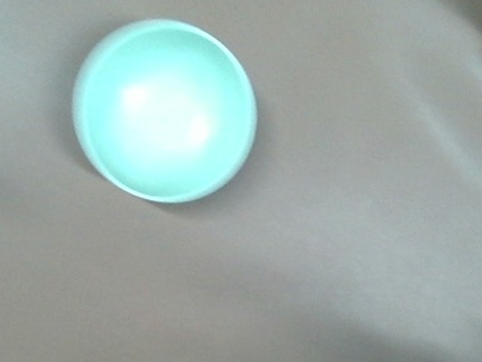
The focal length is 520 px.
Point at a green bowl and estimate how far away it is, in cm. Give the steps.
Location: (164, 112)
Edge pixels: (102, 174), (226, 49)
Size in the image = sqrt((226 - 102)^2 + (174 - 49)^2) = 176 px
True size: about 13.7 cm
Depth = focal length * true size / size in the image = 520 * 13.7 / 176 = 40.5 cm
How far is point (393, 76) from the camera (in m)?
0.47
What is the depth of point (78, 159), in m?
0.44
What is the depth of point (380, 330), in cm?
50.0
